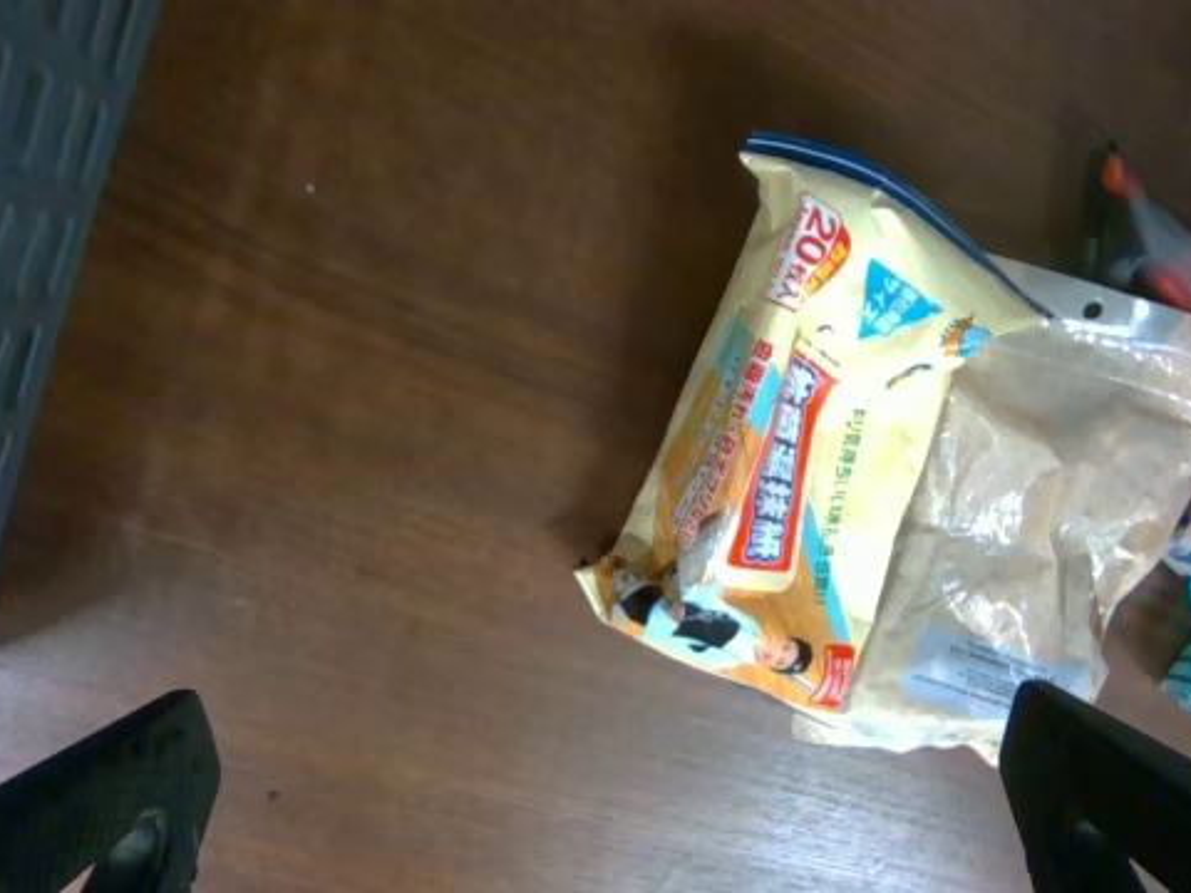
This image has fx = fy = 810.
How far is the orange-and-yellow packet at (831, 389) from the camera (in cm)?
30.3
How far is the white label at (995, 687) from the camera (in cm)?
36.3
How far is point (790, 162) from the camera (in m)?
0.280
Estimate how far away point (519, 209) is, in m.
0.321
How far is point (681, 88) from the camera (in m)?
0.323
